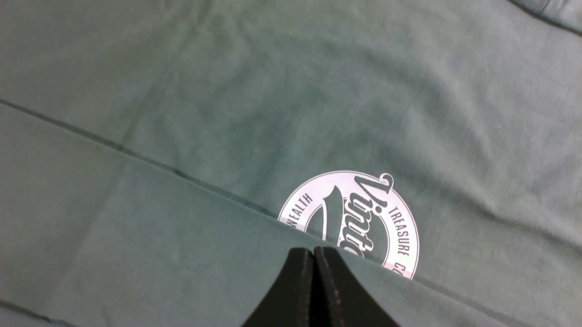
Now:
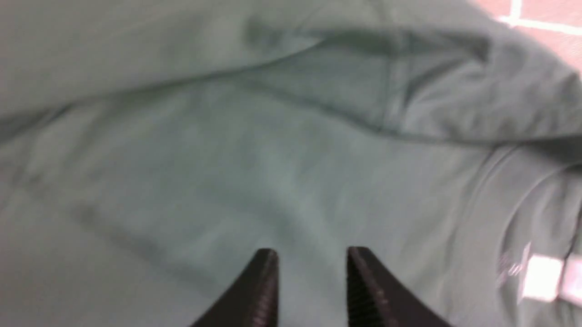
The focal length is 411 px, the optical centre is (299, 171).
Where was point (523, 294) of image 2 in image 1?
out of view
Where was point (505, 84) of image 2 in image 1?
out of view
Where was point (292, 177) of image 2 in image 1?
[453, 62]
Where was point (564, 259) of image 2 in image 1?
out of view
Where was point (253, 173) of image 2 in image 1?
[420, 53]
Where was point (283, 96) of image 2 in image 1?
out of view
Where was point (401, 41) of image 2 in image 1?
out of view
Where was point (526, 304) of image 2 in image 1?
out of view
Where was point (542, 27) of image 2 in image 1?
out of view
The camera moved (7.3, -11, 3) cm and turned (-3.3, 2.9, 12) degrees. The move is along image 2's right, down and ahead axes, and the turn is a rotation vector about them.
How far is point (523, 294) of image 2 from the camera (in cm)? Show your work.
Match in image 1: out of view, so can't triangulate
Estimated depth ≈ 22.8 cm
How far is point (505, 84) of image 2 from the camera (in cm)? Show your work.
Match in image 1: out of view, so can't triangulate
Estimated depth ≈ 25.6 cm
